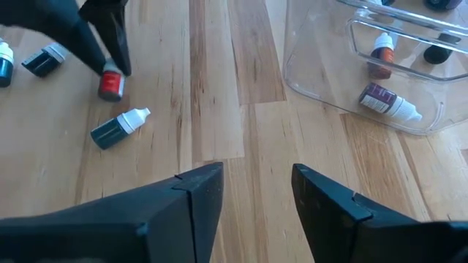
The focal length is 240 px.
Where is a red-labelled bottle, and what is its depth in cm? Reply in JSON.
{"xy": [112, 79], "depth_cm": 20.7}
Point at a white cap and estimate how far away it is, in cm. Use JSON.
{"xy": [134, 117], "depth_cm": 19.8}
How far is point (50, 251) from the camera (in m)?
0.036
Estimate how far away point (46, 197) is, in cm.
18.6
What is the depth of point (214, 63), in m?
0.237
